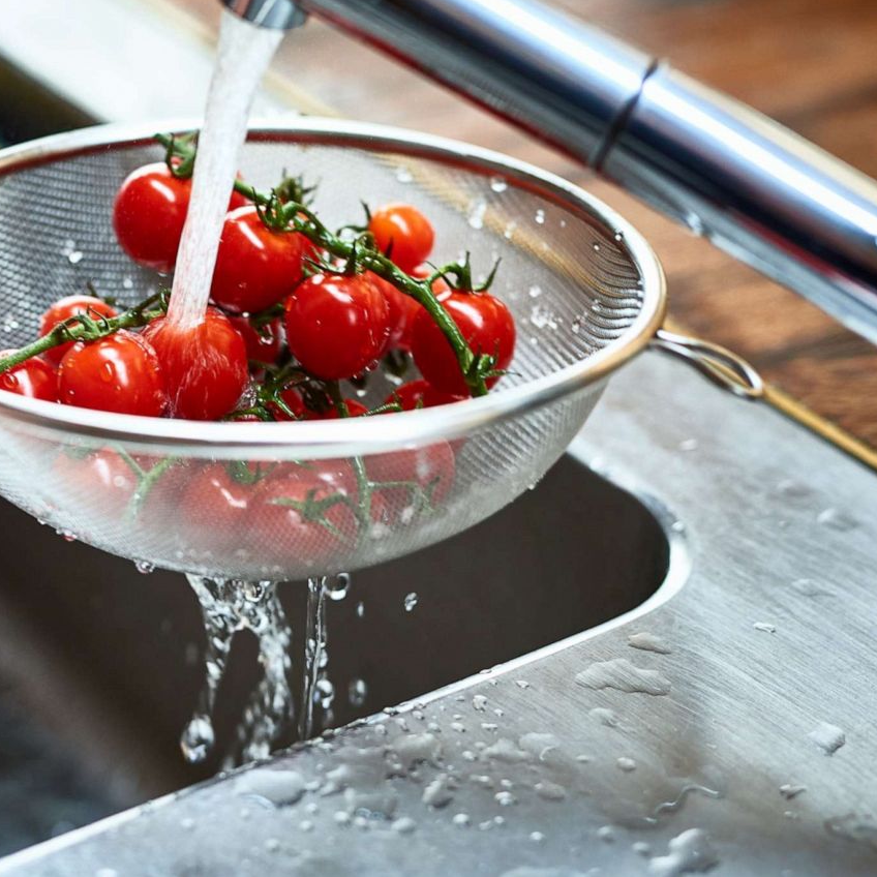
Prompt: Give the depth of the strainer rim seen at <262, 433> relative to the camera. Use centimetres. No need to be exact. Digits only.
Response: 55

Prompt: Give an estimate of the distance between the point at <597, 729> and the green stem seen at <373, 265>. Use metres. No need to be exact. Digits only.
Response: 0.13

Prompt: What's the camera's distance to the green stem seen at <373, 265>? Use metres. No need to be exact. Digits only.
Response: 0.64

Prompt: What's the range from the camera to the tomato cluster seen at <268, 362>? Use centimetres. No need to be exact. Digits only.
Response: 66

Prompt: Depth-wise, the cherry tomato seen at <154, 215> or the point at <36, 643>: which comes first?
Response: cherry tomato seen at <154, 215>

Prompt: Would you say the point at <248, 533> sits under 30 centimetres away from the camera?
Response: Nope

